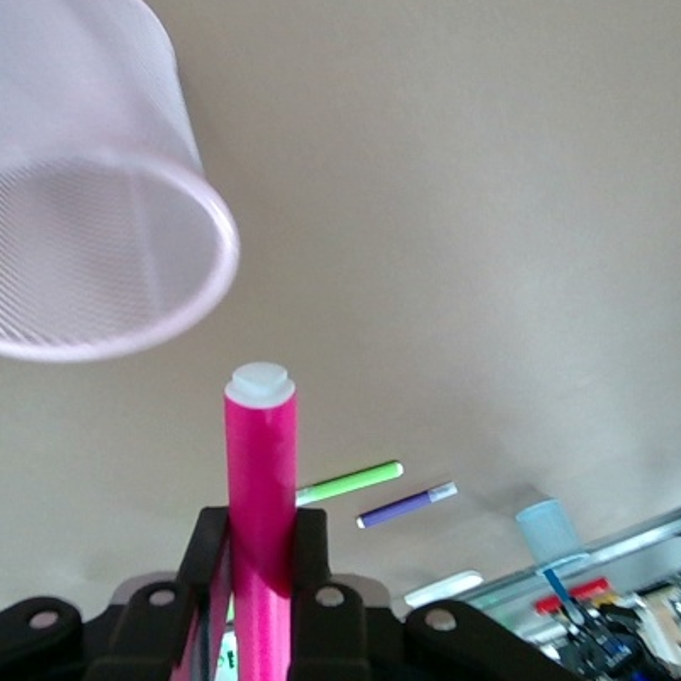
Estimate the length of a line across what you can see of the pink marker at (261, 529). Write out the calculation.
Physical size ≈ 1.4 cm
Edges: (231, 529), (292, 529)
Size in the image = 292 - 231 = 61 px
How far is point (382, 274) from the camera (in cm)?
41.0
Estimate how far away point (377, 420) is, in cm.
59.7
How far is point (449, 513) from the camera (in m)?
0.98
